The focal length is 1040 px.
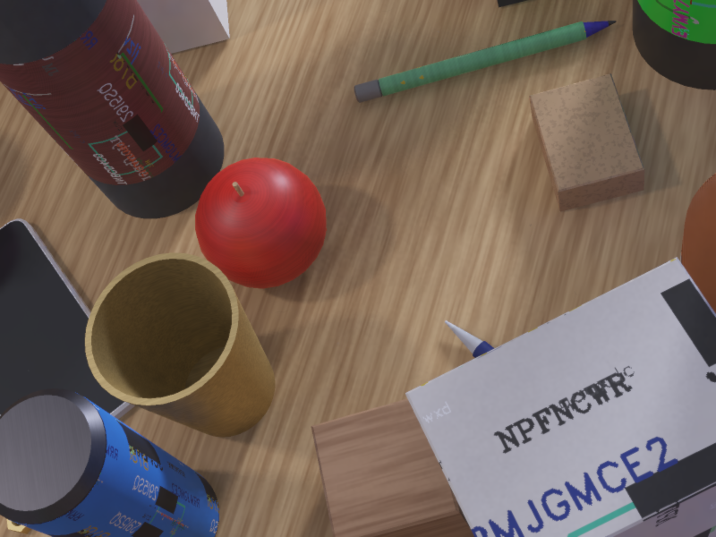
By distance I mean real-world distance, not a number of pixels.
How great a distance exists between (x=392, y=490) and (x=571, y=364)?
15.0cm

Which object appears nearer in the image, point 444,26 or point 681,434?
point 681,434

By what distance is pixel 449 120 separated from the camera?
574mm

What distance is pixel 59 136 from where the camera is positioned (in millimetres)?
519

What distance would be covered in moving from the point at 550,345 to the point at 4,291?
1.217ft

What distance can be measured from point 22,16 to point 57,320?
0.626 ft

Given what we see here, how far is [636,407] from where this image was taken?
0.995ft

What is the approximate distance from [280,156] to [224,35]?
0.094 metres

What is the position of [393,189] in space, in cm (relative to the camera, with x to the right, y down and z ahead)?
(1.9, -4.3, 56.3)

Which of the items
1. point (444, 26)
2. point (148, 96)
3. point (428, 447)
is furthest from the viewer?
point (444, 26)

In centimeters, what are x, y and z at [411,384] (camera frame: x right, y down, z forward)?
(2.6, 5.8, 51.4)

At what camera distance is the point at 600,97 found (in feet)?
1.745

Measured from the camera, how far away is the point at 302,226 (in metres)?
0.512

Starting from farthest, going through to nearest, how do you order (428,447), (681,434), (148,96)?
(148,96)
(428,447)
(681,434)

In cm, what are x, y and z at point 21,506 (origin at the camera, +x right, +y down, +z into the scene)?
(-12.6, 8.9, 38.6)

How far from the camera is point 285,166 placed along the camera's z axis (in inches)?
20.59

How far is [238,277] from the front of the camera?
0.520 metres

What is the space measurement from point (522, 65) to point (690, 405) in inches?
12.49

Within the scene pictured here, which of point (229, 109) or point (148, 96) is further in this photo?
point (229, 109)

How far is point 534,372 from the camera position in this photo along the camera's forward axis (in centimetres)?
31.5

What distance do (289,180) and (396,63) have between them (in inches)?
4.90

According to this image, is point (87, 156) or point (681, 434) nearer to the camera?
point (681, 434)

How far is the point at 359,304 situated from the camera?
0.539 m
